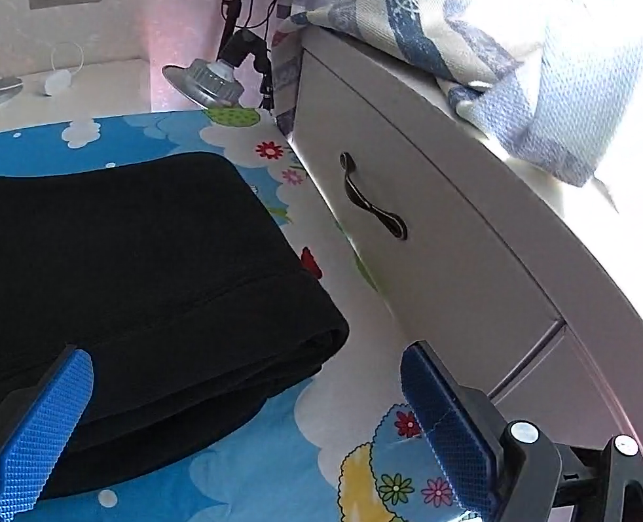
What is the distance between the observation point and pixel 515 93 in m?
0.199

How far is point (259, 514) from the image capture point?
0.709 ft

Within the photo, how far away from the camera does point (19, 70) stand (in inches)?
26.62

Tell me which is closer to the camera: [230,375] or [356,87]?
[230,375]

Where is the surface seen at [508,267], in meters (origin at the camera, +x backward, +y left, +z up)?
(-0.230, -0.116, -0.005)

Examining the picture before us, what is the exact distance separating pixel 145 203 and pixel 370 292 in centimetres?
21.1

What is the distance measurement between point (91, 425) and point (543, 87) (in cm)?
29.2

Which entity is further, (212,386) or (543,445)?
(212,386)

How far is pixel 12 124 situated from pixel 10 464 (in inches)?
28.41

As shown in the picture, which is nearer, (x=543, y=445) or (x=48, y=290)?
(x=543, y=445)

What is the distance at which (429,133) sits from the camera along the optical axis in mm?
275

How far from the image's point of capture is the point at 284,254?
28.0cm

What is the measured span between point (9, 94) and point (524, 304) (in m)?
0.910

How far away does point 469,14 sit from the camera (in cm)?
31.7

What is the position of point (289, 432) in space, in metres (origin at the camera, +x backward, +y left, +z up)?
(-0.260, 0.018, -0.118)

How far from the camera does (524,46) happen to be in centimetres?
27.9

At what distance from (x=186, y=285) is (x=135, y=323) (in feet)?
0.141

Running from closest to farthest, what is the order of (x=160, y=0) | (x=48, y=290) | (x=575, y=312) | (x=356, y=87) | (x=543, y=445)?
(x=543, y=445)
(x=575, y=312)
(x=48, y=290)
(x=356, y=87)
(x=160, y=0)

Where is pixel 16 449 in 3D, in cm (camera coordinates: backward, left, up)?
(-5.7, 5.8, -3.9)

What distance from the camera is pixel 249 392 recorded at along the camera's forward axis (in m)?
0.249

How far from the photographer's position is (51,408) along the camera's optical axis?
0.246ft

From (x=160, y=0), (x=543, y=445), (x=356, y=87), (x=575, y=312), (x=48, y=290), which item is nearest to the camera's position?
(x=543, y=445)

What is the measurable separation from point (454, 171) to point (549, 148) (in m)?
0.078
